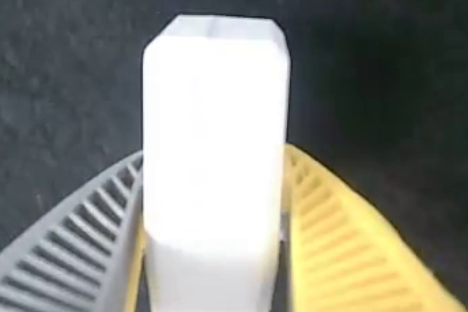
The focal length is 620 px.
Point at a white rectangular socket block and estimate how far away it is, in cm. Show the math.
Pixel: (214, 91)
Endpoints: (143, 183), (280, 183)
Size in the image = 280 − 143 = 137 px
Physical size ≈ 2.3 cm
Depth = focal length × physical size ÷ size in the image = 620 × 2.3 ÷ 137 = 10.4 cm
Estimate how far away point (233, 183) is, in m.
0.104
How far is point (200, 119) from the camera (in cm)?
10.2
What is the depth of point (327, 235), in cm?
10.2
